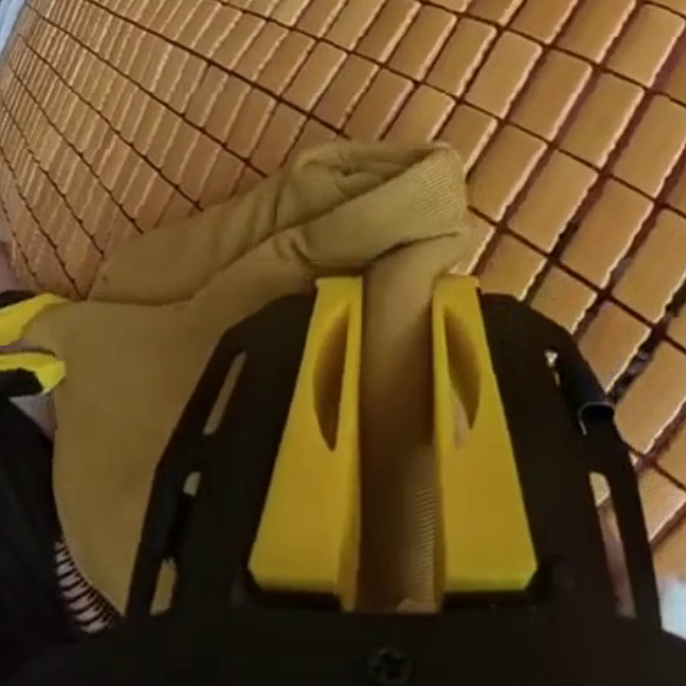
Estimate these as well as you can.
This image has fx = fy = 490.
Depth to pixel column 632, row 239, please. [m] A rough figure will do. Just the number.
0.14

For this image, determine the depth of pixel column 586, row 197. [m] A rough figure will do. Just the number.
0.15

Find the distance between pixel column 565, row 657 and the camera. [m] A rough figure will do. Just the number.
0.05

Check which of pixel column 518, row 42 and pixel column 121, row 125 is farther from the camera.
pixel column 121, row 125

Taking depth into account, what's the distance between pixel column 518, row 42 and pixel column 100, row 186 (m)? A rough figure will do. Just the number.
0.28

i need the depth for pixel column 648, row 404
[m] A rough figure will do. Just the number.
0.14

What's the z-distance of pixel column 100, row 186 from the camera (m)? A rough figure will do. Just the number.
0.31

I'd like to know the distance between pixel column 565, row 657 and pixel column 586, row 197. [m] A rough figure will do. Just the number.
0.15

